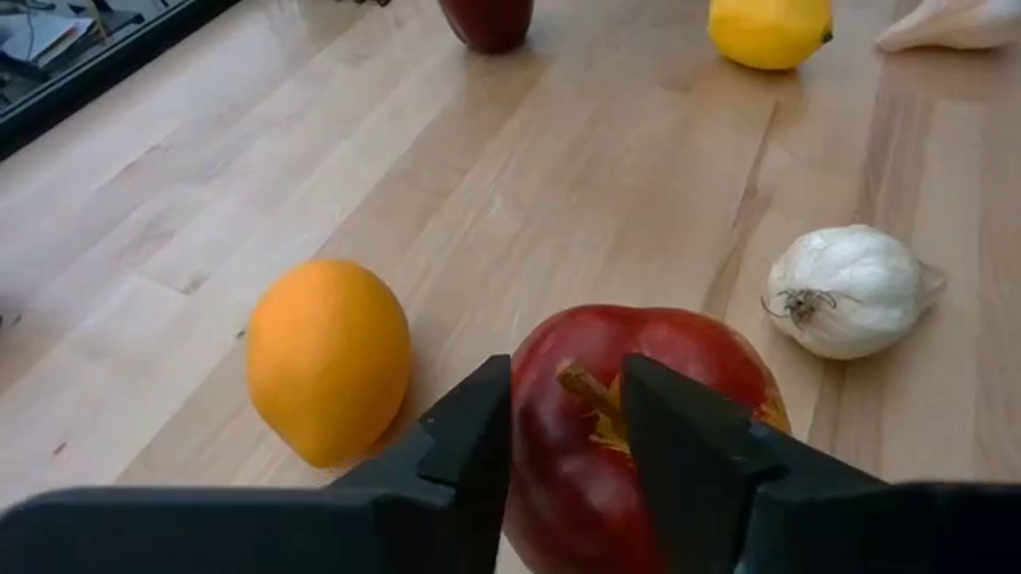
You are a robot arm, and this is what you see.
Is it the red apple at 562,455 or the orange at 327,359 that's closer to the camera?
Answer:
red apple
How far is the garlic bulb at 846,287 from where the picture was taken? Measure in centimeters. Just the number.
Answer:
16.2
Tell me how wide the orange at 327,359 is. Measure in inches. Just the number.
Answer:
2.4
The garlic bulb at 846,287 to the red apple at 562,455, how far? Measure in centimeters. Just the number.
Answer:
11.8
